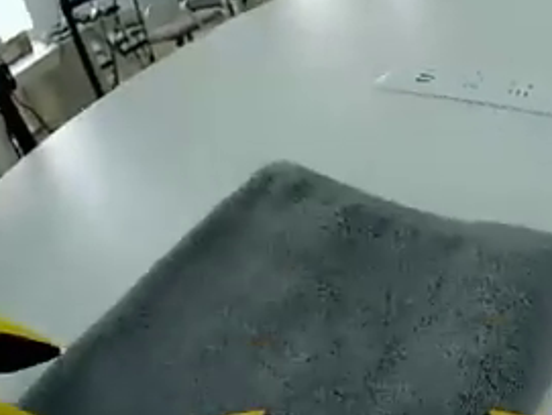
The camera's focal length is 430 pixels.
Determine the additional camera distance of the spot at pixel (465,49) over the spot at pixel (237,243). Give it in centimeters.

16

camera to the spot at pixel (400,318) distance pls
Give it in centimeters.

16

I need to know: is the spot at pixel (310,39) nearer the camera than the spot at pixel (280,143) is?

No

Of the spot at pixel (82,234) and the spot at pixel (100,3), which has the smaller depth?

spot at pixel (82,234)

need distance the spot at pixel (82,234) to the spot at pixel (465,49)
Give it in centimeters.

39

